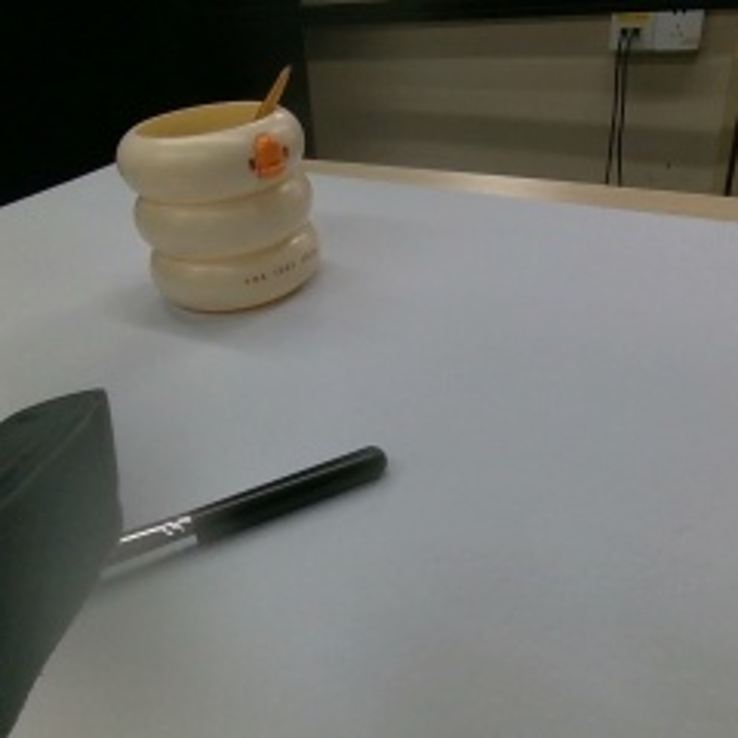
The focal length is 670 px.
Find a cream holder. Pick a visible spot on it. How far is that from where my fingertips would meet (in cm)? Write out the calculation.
Where the fingertips would meet: at (430, 406), depth ≈ 11.2 cm
Cream holder: at (207, 161), depth ≈ 33.2 cm
Ahead = object depth − fingertip depth = 33.2 − 11.2 = 22.0 cm
Right of the fingertips ≈ -9.4 cm
Down from the fingertips ≈ -10.9 cm
Straight-line distance = √(ahead² + right² + down²) = √(22.0² + (-9.4)² + (-10.9)²) = 26.3 cm
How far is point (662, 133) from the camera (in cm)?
143.1
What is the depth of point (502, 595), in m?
0.20
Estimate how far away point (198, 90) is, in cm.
127.8
